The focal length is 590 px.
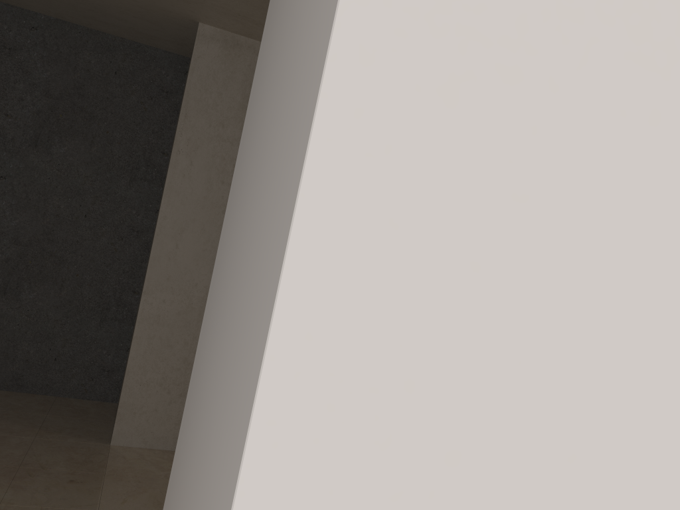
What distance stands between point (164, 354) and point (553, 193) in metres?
3.12

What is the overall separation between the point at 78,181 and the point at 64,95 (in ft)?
1.88

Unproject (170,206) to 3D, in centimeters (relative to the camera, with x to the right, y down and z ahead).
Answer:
(-99, -28, 342)

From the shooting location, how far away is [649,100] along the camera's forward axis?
2.39 feet

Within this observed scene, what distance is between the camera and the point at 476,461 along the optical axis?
26.9 inches

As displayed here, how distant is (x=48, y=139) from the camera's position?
12.9 feet

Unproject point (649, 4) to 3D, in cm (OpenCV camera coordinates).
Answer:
(38, -31, 72)

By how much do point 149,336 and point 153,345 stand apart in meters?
0.06

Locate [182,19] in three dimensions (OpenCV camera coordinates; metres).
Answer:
(-0.92, -1.37, 3.42)

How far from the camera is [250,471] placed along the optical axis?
23.7 inches

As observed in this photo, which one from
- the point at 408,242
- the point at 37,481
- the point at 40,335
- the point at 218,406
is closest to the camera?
the point at 408,242

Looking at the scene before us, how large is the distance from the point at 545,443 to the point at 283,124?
1.67 feet

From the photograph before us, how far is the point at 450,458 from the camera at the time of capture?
26.5 inches

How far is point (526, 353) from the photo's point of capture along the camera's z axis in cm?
69

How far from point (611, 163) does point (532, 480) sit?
0.39 m

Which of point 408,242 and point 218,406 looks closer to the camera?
point 408,242

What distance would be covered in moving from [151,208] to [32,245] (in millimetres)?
802

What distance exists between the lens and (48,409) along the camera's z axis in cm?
376

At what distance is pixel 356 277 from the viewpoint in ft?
2.05

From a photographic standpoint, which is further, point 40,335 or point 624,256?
point 40,335

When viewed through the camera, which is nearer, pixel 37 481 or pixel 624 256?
pixel 624 256

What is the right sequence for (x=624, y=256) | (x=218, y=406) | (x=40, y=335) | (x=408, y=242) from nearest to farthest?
(x=408, y=242) < (x=624, y=256) < (x=218, y=406) < (x=40, y=335)

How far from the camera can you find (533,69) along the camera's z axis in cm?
67
